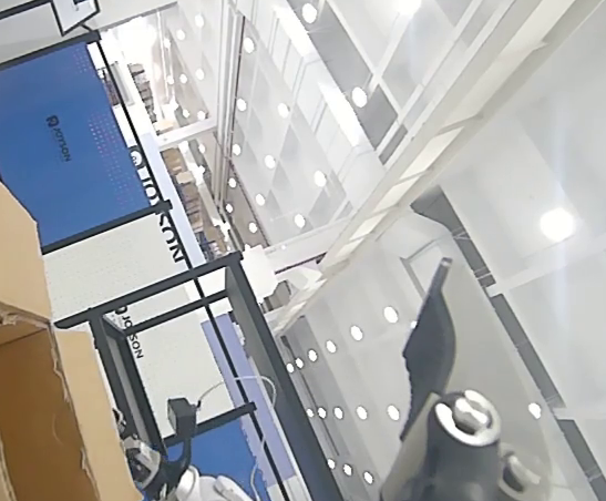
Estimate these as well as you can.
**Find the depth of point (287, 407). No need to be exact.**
115 cm

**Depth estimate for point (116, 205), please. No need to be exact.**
343 cm

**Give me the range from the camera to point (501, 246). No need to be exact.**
582 cm

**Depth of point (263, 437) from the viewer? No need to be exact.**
313 cm

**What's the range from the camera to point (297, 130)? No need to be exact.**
613 cm

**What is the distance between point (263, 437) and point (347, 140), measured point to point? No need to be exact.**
364 cm

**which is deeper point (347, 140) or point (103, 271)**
Point (347, 140)

